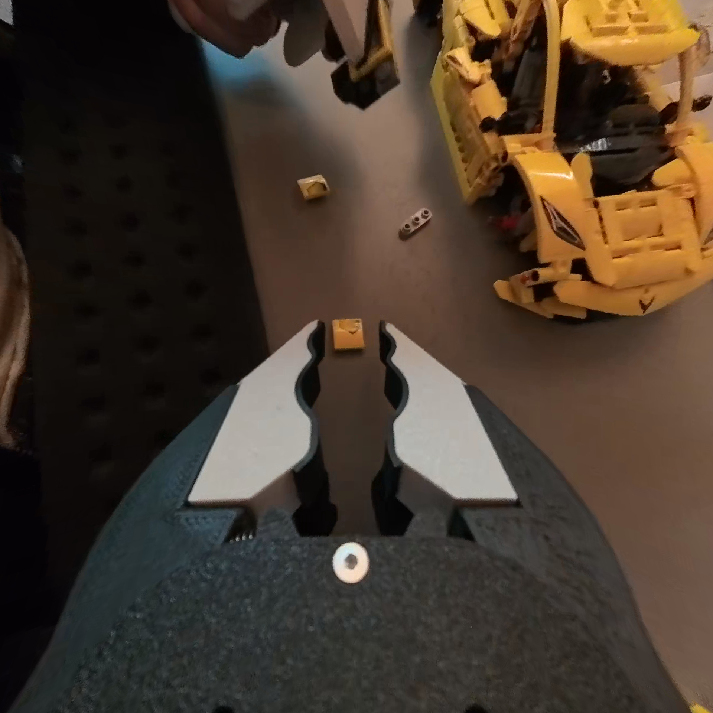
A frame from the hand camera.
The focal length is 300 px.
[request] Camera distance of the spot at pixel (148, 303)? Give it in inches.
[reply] 5.5 inches
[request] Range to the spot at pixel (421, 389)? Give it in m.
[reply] 0.092 meters
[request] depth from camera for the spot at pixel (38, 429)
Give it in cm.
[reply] 12.3 centimeters
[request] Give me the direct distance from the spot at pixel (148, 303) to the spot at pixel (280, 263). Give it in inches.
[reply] 2.7 inches
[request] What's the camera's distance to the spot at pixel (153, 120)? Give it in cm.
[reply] 16.2 centimeters
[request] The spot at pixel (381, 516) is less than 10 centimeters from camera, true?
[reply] no
